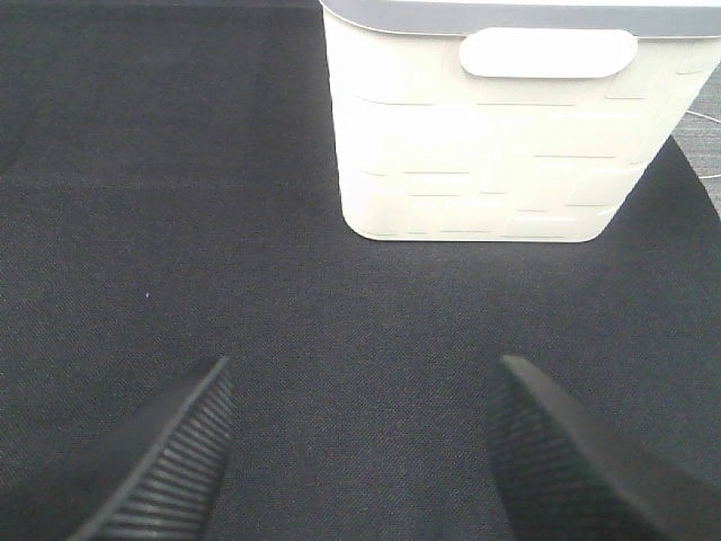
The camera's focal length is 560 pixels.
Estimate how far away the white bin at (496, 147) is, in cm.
34.7
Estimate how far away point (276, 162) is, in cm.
50.3
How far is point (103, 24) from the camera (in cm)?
63.3
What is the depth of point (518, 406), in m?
0.11
